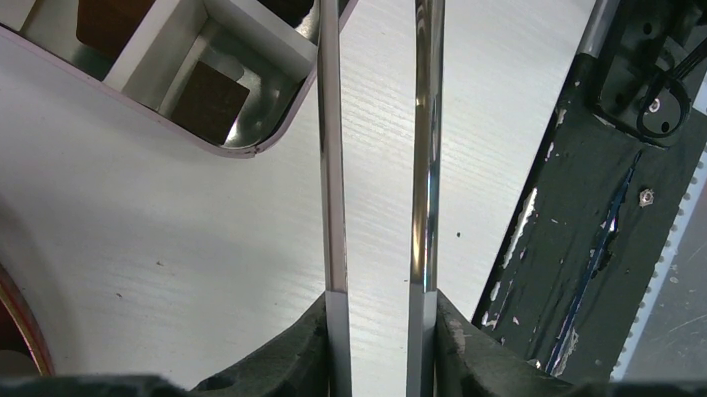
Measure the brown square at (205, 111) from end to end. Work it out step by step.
Physical size: about 2.4 cm
Edges: (195, 133), (224, 75)
Size in the image = sqrt((224 - 195)^2 + (133 - 75)^2) = 65 px
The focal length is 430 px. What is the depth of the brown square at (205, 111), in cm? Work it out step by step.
Depth = focal length * physical size / size in the image = 430 * 2.4 / 65 = 15.9 cm
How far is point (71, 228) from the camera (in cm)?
17.0
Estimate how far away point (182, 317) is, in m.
0.192
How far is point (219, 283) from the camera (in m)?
0.194
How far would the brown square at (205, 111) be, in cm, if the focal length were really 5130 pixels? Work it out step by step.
Depth = focal length * physical size / size in the image = 5130 * 2.4 / 65 = 189.4 cm
